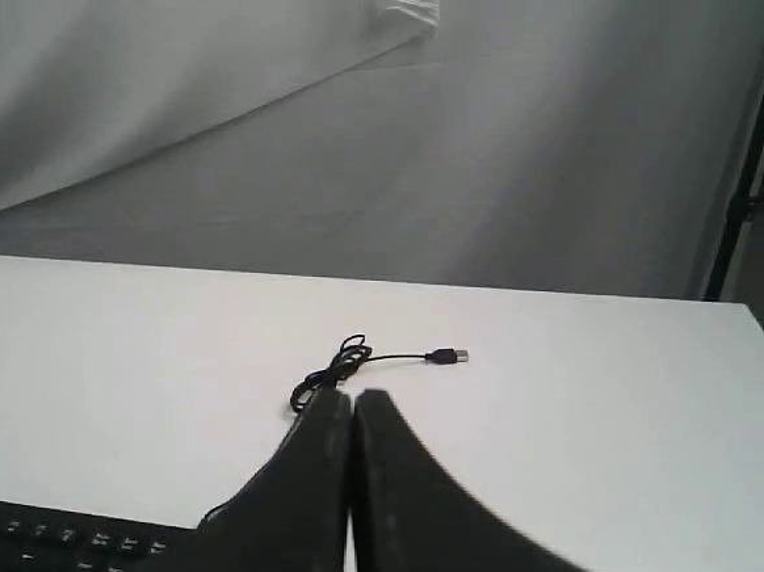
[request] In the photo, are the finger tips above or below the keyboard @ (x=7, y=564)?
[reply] Above
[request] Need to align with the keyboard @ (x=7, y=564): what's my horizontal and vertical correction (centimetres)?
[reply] 20cm left, 22cm down
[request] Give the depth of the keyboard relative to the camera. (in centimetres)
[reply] Approx. 39cm
